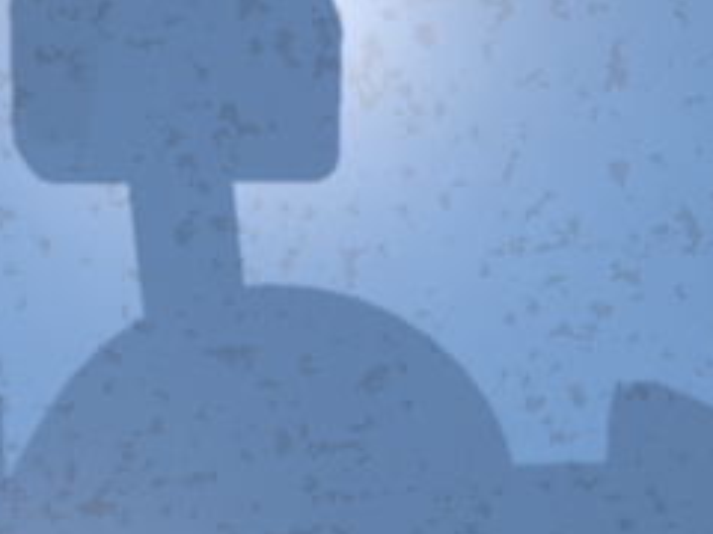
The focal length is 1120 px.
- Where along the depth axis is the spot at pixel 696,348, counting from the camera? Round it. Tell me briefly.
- It's about 7 in away.
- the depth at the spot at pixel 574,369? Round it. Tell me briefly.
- The camera is 7 in from the spot at pixel 574,369.
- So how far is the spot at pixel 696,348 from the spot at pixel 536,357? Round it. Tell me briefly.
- Straight line: 1 in.
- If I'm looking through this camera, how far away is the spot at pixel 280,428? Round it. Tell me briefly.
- Somewhere near 7 in.
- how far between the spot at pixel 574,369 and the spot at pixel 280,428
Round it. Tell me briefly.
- Close to 2 in.
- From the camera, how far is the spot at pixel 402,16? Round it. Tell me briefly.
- Looks like 6 in.
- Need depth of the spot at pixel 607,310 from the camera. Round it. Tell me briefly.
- It's about 7 in away.
